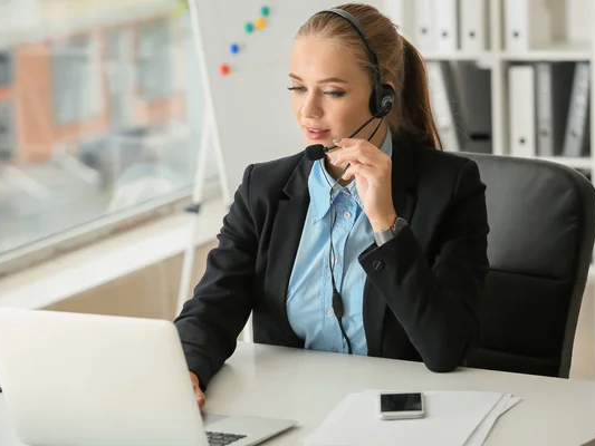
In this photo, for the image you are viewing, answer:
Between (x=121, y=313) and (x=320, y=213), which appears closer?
(x=320, y=213)

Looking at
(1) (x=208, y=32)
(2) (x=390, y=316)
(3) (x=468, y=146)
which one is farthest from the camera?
(3) (x=468, y=146)

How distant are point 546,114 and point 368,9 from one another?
3.35 m

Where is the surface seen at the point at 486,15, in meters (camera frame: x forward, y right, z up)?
(6.10, 0.71, 0.79)

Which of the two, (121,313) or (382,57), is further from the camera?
(121,313)

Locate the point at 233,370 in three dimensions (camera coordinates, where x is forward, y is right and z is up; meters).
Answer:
(2.50, -0.10, -0.23)

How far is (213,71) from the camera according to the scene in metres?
4.88

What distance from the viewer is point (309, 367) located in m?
2.48

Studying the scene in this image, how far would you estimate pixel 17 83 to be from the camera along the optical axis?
5078 millimetres

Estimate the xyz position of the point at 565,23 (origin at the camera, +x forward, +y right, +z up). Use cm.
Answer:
(643, 107, 79)

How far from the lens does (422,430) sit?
81.2 inches

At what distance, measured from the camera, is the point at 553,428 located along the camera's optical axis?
2.07 metres

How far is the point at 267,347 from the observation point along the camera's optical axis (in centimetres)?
266

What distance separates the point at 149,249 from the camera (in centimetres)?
572

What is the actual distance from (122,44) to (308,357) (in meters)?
3.20

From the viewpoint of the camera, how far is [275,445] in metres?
2.06

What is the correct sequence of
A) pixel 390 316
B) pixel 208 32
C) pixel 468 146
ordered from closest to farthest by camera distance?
pixel 390 316, pixel 208 32, pixel 468 146

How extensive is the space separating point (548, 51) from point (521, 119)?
0.28 meters

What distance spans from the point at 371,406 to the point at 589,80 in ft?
12.8

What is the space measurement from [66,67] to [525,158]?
2783 millimetres

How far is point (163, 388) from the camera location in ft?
6.38

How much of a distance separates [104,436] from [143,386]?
4.9 inches
